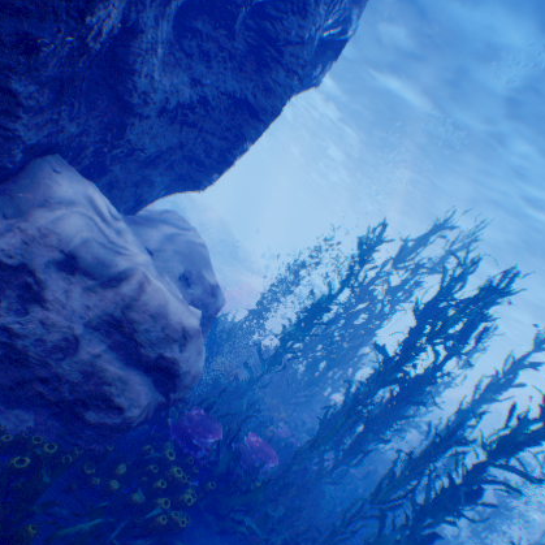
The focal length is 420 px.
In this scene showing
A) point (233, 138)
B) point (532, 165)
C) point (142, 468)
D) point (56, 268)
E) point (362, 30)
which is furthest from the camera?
point (362, 30)

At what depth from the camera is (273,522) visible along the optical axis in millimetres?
7188

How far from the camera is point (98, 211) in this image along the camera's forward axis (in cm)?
535

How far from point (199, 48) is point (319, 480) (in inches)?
320

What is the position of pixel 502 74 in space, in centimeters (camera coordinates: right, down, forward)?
(700, -595, 1430)

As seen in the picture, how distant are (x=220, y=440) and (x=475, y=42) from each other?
13.9 m

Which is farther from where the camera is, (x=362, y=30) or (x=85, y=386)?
(x=362, y=30)

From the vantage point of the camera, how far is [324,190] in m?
51.5

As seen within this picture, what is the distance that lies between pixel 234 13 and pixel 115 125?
2369mm

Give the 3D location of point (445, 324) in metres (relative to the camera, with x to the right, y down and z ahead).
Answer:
(2.82, 0.91, 7.05)

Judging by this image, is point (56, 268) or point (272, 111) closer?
point (56, 268)

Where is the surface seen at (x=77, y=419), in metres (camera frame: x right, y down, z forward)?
(-2.62, 1.98, 5.19)

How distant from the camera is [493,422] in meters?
31.1

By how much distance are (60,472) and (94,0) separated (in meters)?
4.70

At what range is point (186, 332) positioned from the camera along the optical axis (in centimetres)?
540

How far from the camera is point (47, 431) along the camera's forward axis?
16.2 feet

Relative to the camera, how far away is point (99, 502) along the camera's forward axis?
4.78m

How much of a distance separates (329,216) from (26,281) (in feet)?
205

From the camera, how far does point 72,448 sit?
5077 millimetres

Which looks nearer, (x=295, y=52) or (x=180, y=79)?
(x=180, y=79)

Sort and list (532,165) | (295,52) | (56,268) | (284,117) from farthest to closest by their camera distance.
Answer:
(284,117) > (532,165) > (295,52) > (56,268)

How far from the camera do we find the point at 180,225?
886cm

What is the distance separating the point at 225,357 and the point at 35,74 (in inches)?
348
